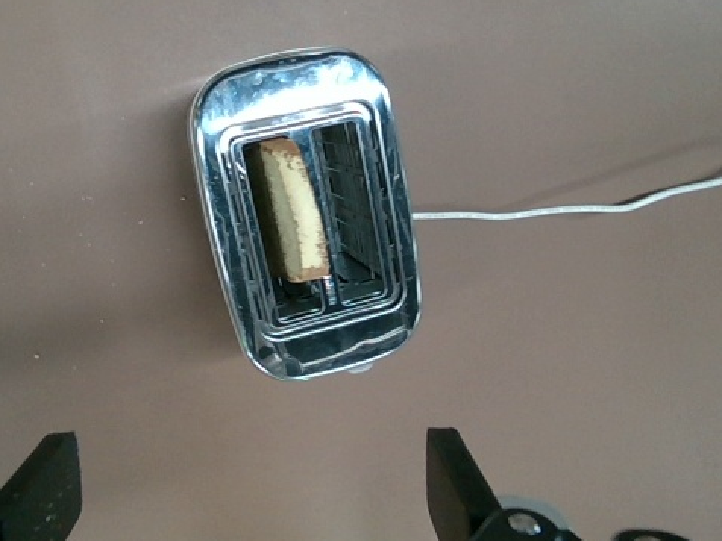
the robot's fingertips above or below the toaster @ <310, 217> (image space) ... below
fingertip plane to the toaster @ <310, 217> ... 9 inches
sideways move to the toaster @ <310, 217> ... 1 inch right
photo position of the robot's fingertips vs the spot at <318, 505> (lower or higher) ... higher
